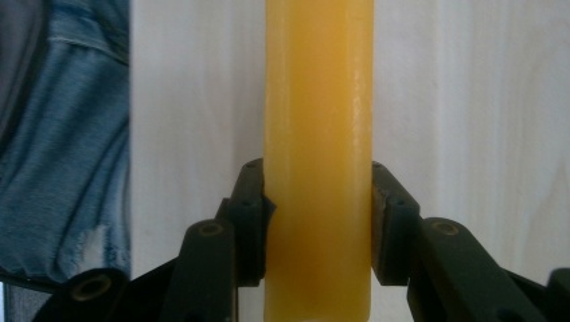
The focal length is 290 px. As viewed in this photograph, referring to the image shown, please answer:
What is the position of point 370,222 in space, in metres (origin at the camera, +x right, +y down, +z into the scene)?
(0.026, 0.018, 0.088)

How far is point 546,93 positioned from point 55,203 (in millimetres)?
359

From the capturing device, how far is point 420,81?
0.571 ft

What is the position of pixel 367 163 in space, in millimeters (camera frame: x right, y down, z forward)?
(25, 1, 88)

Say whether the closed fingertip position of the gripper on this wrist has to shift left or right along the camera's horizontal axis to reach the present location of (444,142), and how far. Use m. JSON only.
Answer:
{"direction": "right", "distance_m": 0.088}

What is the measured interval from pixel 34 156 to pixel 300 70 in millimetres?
261

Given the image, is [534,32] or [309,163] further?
[534,32]

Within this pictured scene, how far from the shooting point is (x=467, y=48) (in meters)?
0.171

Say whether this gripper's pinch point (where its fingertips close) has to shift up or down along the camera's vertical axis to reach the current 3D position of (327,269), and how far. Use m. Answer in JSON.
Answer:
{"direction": "down", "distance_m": 0.025}

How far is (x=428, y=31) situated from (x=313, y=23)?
12.3cm

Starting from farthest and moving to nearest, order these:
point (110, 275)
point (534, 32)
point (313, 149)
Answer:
1. point (534, 32)
2. point (313, 149)
3. point (110, 275)

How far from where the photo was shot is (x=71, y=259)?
0.799ft

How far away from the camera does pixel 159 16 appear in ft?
0.592

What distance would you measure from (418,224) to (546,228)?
0.525 ft

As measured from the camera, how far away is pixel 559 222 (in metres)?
0.175

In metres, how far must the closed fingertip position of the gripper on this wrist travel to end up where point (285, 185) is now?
0.027

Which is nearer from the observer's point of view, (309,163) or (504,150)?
(309,163)

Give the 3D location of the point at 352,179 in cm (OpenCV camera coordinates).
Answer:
(2.0, 0.5, 8.6)

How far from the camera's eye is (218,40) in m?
0.179

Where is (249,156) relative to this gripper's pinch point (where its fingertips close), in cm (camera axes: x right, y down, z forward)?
(-3.1, -0.9, 7.1)

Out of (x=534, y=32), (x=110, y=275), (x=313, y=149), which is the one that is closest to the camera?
(x=110, y=275)

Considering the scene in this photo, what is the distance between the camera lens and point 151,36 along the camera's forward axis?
18.1 cm

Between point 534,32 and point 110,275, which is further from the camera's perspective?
point 534,32

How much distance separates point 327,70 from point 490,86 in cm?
14.2

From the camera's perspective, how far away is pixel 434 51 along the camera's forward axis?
0.172 metres

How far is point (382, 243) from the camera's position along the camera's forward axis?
0.081 m

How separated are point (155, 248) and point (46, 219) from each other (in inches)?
4.92
